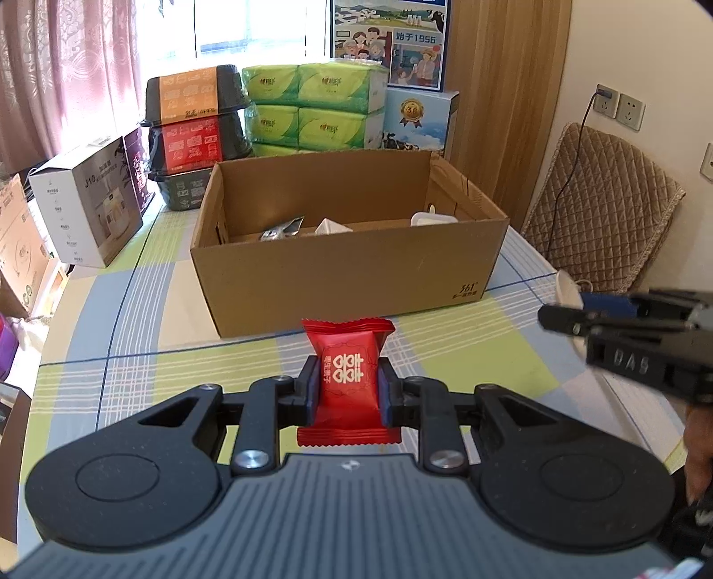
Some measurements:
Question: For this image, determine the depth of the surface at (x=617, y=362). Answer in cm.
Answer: 11.8 cm.

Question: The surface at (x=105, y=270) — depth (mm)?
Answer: 436 mm.

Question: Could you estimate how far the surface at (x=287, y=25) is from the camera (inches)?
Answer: 49.3 in.

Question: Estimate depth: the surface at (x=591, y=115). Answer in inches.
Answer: 27.1 in.

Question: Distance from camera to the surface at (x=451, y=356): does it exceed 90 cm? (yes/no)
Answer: No.

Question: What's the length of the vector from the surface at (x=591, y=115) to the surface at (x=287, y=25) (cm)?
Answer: 139.8 cm.

